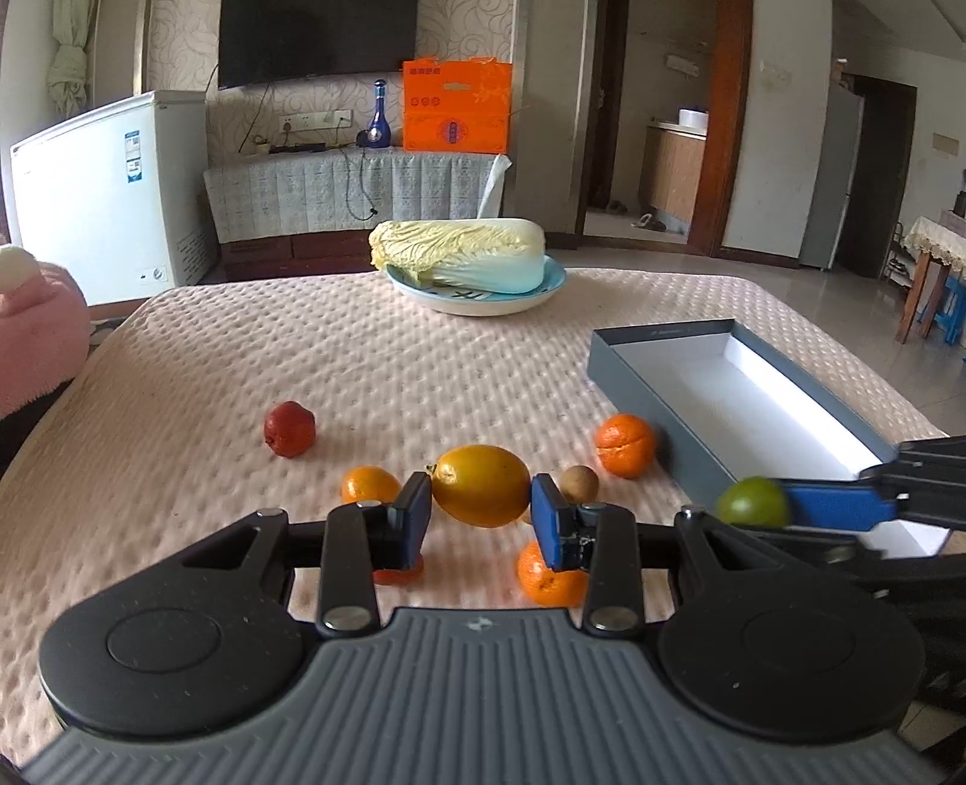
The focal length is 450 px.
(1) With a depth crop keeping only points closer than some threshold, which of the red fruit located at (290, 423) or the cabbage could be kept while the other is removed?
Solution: The red fruit
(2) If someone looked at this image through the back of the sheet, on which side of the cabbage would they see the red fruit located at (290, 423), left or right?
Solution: Right
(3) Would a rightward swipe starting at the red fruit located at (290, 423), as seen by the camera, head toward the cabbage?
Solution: Yes
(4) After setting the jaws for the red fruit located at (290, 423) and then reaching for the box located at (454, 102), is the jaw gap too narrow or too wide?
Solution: Too narrow
